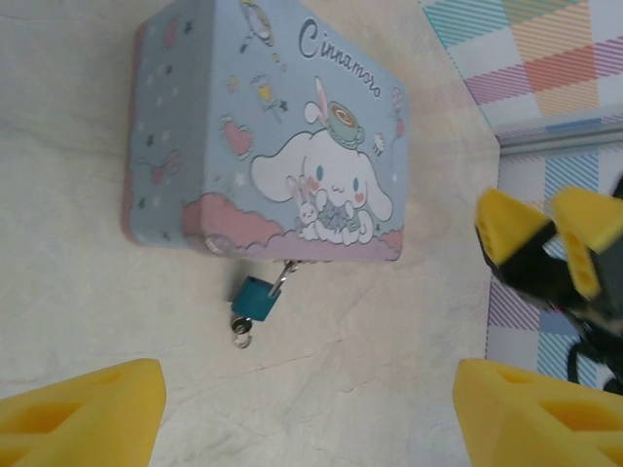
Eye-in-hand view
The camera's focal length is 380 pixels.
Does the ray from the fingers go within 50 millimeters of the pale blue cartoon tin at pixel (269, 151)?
yes

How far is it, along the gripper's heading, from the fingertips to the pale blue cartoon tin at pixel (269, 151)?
0.106 meters

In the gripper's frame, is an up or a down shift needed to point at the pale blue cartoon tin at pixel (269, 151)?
up

